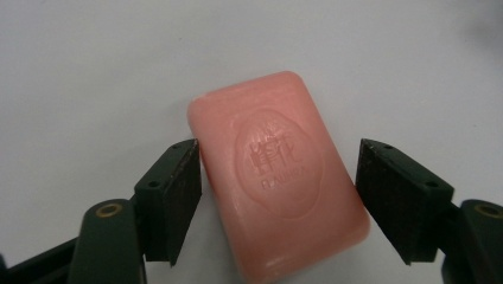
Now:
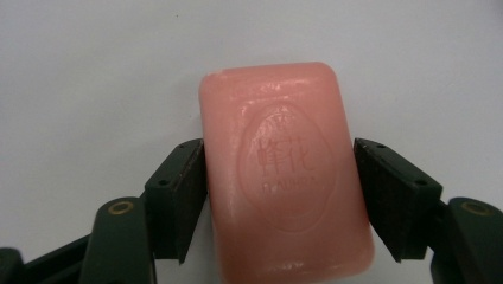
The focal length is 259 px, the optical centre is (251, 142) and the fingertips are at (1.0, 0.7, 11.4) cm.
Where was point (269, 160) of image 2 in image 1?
[262, 160]
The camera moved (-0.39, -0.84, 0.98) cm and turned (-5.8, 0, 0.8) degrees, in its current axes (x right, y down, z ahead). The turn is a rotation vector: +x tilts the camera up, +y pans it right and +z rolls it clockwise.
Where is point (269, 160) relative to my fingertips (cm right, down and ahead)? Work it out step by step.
In image 1: (262, 160)
Lens distortion: small
Corrected for the turn = (262, 160) rotated by (5.8, 0, -0.8) degrees = (262, 134)
Disparity in y = 134 - 160 = -26 px
Pixels from centre = 134 - 142 = -8 px
Depth = (focal length * move down - pixels from centre * move ahead) / disparity = (259 * (-0.84) - (-8) * 0.98) / (-26) = (-217.56 - (-7.84)) / (-26) = -209.72 / (-26) = 8.1 cm
Right of the camera = (x - centre x) * depth / focal length = (269 - 251) * 8.1 / 259 = 0.6 cm
Down from the camera = (y - centre y) * depth / focal length = (160 - 142) * 8.1 / 259 = 0.6 cm
Offset = (right, down, depth) - fingertips = (0.6, 0.6, 8.1) - (1.0, 0.7, 11.4) = (-0.4, -0.1, -3.3) cm
Between the fingers? maybe
